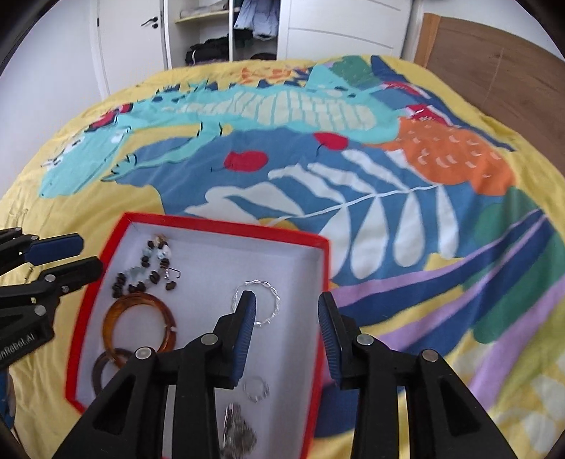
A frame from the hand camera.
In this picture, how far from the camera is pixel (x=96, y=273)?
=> Roughly 11.8 cm.
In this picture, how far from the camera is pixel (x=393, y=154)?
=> Roughly 31.5 cm.
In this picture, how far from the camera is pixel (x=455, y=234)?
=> Roughly 20.9 cm.
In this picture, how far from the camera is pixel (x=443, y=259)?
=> Roughly 19.4 cm.
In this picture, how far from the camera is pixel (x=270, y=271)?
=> Roughly 19.3 cm.
